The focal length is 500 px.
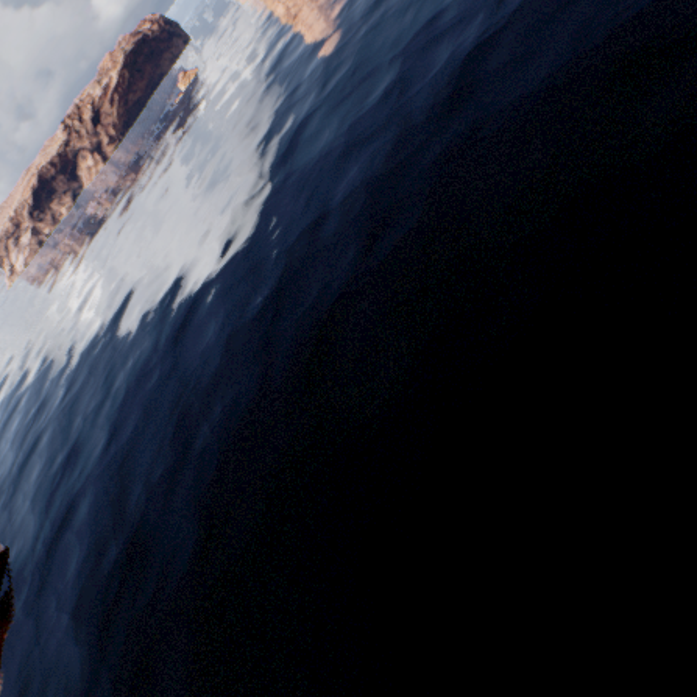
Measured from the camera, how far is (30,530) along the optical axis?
140 ft

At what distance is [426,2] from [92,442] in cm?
4884

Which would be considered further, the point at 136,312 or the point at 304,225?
the point at 136,312

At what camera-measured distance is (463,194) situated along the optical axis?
27.4 m

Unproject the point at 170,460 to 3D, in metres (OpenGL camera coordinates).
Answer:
(-12.22, -7.67, -33.09)

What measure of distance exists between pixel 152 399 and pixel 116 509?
29.9ft

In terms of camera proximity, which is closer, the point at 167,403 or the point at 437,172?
the point at 437,172

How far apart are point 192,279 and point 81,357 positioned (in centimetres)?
2282

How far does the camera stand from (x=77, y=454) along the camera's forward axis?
44.7 meters

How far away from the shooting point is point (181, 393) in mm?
37080

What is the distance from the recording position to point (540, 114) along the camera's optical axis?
1054 inches

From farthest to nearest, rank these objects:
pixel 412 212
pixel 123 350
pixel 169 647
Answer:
pixel 123 350 → pixel 412 212 → pixel 169 647

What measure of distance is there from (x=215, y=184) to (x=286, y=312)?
108 ft

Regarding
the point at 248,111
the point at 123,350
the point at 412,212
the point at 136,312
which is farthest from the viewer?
the point at 248,111

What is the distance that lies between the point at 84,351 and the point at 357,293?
150 ft

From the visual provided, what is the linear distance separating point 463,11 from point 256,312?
89.6 ft

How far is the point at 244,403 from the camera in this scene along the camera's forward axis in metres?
30.8

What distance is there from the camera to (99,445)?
4242 cm

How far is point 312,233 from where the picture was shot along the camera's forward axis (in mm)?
36344

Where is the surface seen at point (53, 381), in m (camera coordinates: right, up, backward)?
(-39.13, -4.30, -62.72)

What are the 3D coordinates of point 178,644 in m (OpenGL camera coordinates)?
(-8.42, -14.59, -23.79)

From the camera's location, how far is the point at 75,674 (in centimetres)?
2782
